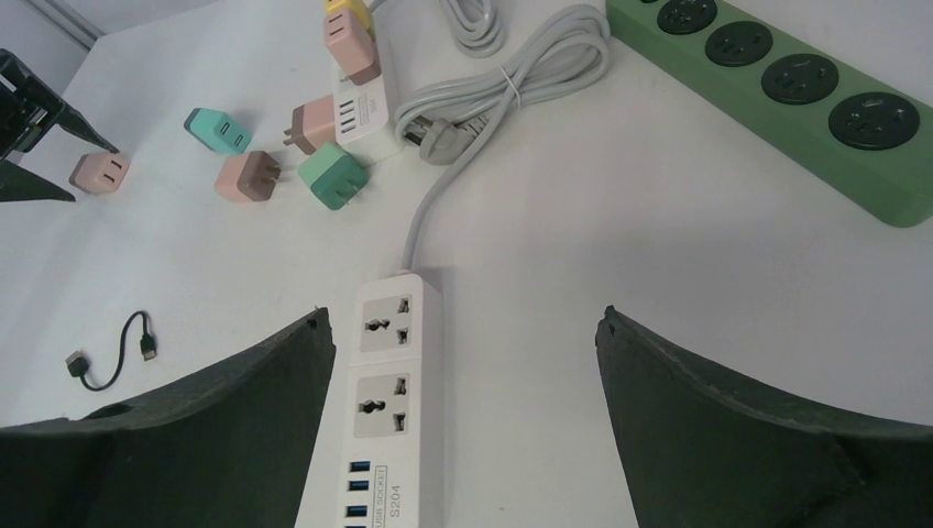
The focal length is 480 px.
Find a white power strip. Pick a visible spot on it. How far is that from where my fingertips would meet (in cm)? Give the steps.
Where the fingertips would meet: pixel (465, 318), depth ≈ 14.9 cm
White power strip: pixel (390, 497), depth ≈ 24.3 cm
Forward = object depth - fingertip depth = 24.3 - 14.9 = 9.4 cm
Right of the fingertips ≈ -4.0 cm
Down from the fingertips ≈ 10.3 cm
Distance = √(forward² + right² + down²) = √(9.4² + (-4.0)² + 10.3²) = 14.5 cm
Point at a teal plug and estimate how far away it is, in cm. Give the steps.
Position in the image: (331, 173)
Edges: (312, 155), (353, 196)
Apparent size = √((353 - 312)² + (196 - 155)²) = 58 px
Real size ≈ 4.8 cm
Depth = focal length × real size / apparent size = 480 × 4.8 / 58 = 39.7 cm
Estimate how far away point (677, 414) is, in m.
0.093
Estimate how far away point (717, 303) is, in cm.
25.7
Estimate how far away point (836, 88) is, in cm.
25.5
